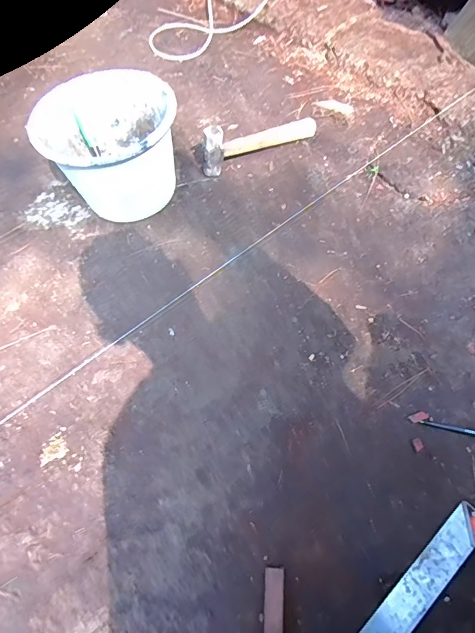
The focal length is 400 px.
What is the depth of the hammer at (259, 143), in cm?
90.3
